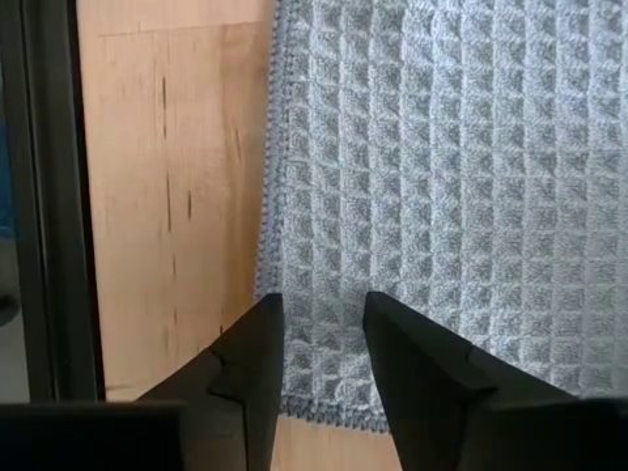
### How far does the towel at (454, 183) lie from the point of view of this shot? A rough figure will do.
4 inches.

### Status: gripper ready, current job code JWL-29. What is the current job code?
The current job code is JWL-29.

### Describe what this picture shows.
A black two-fingered gripper is held over the corner of a grey waffle-textured cloth lying on a light wooden surface, with a dark rail along the left side.

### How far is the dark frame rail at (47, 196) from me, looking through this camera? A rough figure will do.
4 inches.

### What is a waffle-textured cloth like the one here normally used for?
Wiping and drying things

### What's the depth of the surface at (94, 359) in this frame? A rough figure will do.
4 inches.

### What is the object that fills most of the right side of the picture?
It is a grey cloth with a waffle texture and a stitched edge.

